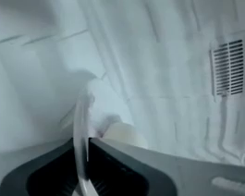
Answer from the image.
the point at (208,70) z-depth: 20.4 centimeters
nearest to cam (the point at (142,168)|the point at (178,69)): The point at (142,168)
the point at (130,11) distance from viewpoint: 17.3 centimeters
nearest to cam (the point at (207,141)|the point at (97,146)): The point at (97,146)
camera-to-point at (175,64) distance: 20.7 centimeters
direct distance the point at (97,146)–the point at (130,11): 17.3 centimeters
the point at (208,70) ↔ the point at (207,141) distance: 15.2 centimeters
